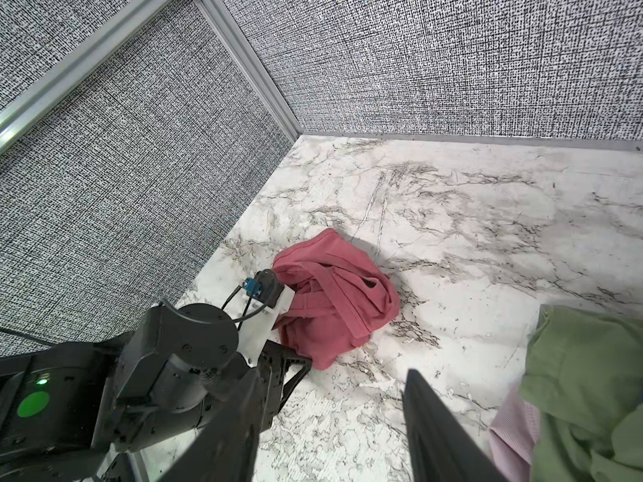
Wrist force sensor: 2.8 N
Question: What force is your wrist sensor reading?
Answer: My wrist force sensor reads 2.8 N.

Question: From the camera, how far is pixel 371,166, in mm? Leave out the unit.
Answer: 551

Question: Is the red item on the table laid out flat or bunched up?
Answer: It is bunched up in a crumpled heap.

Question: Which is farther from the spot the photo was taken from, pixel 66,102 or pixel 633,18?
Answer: pixel 66,102

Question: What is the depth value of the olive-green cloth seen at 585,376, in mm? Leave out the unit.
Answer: 206

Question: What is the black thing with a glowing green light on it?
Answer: Another robot arm

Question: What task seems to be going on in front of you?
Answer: Pieces of cloth on a tabletop seem to be being handled, perhaps to sort or fold them.

